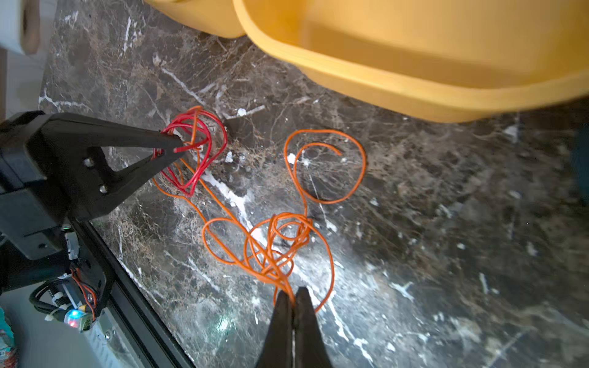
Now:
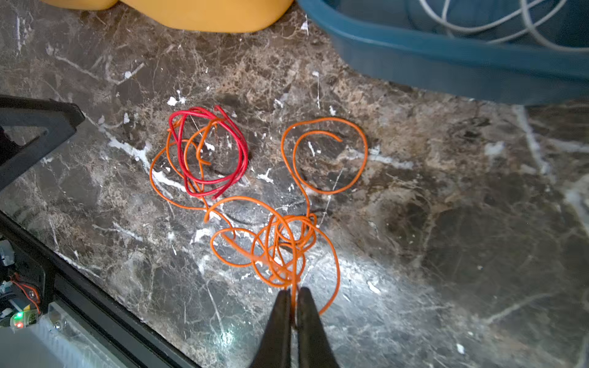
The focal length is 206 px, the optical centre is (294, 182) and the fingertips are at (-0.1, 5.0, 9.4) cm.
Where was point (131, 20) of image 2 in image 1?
[259, 55]
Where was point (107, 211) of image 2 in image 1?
[185, 244]
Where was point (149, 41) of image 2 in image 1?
[277, 84]
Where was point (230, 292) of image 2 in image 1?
out of view
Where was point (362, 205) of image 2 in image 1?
out of view
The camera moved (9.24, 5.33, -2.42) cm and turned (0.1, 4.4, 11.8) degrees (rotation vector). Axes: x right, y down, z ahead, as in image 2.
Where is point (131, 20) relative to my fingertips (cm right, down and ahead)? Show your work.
In image 1: (259, 55)
Lens distortion: small
With the camera's turn undone = (259, 55) rotated by (-0.1, -4.4, -11.8) degrees = (217, 64)
Shift in x = 217 - 131 = 86 px
Pixels from centre = 217 - 294 = -77 px
Depth = (focal length × move right - pixels from centre × move ahead) / shift = (206 × 9.24 - (-77) × (-2.42)) / 86 = (1903.44 - 186.34) / 86 = 1717.1 / 86 = 20.0 cm
Right of the camera ≈ -16.0 cm
Down from the camera ≈ -14.8 cm
Offset = (right, down, depth) - fingertips = (-16.0, -14.8, 20.0) - (-0.1, 5.0, 9.4) = (-15.9, -19.8, 10.6) cm
Between the fingers? no
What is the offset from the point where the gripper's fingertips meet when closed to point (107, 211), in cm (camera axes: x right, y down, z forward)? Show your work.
In image 1: (185, 244)
Lens distortion: small
With the camera's turn undone = (185, 244) rotated by (-0.1, -4.4, -11.8) degrees = (180, 271)
Shift in x = 180 - 107 = 73 px
Pixels from centre = 180 - 294 = -114 px
Depth = (focal length × move right - pixels from centre × move ahead) / shift = (206 × 9.24 - (-114) × (-2.42)) / 73 = (1903.44 - 275.88) / 73 = 1627.56 / 73 = 22.3 cm
Right of the camera ≈ -20.3 cm
Down from the camera ≈ 2.9 cm
Offset = (right, down, depth) - fingertips = (-20.3, 2.9, 22.3) - (-0.1, 5.0, 9.4) = (-20.2, -2.1, 12.9) cm
Between the fingers? no
